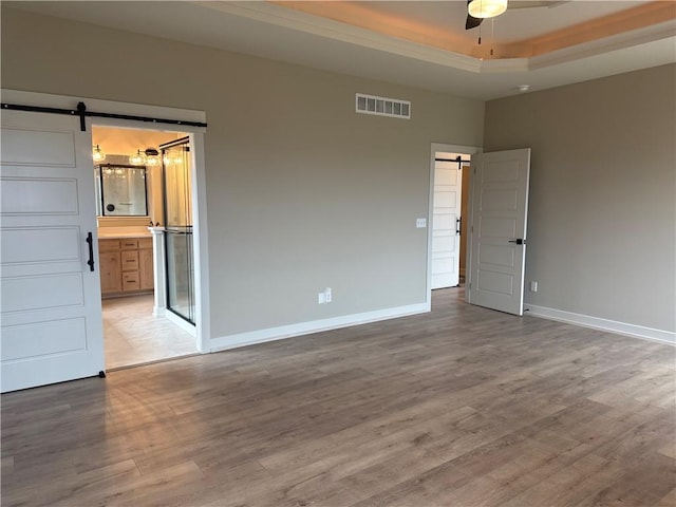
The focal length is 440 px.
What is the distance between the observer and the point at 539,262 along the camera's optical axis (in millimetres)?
5754

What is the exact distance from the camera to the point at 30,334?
3420 millimetres

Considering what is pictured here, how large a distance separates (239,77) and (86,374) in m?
2.99

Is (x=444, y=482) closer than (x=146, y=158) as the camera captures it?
Yes

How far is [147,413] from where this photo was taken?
3064 millimetres

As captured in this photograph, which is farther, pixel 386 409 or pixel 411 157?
pixel 411 157

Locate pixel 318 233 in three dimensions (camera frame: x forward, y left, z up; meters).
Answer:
(4.93, 0.22, 0.22)

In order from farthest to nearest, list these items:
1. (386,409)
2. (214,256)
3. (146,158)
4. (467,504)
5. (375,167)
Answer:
(146,158), (375,167), (214,256), (386,409), (467,504)

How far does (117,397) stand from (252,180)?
227 centimetres

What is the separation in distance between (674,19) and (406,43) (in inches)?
86.8

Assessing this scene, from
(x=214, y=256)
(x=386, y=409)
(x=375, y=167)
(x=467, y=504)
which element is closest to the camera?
(x=467, y=504)

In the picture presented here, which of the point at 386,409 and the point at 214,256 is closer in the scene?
the point at 386,409

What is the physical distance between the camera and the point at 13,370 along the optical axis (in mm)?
3385

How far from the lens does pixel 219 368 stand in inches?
154

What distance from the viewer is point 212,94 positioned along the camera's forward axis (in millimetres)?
4105

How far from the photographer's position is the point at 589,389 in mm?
3488

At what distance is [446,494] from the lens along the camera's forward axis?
2.21 meters

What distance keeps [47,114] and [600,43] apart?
4.84 m

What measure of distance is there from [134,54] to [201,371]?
2.76m

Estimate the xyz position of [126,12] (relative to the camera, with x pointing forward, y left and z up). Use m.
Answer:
(3.28, 1.58, 1.80)

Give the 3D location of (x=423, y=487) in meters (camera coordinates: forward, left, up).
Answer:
(2.27, -0.44, -1.21)

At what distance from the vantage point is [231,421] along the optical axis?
2953 millimetres

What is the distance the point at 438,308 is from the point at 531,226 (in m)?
1.66
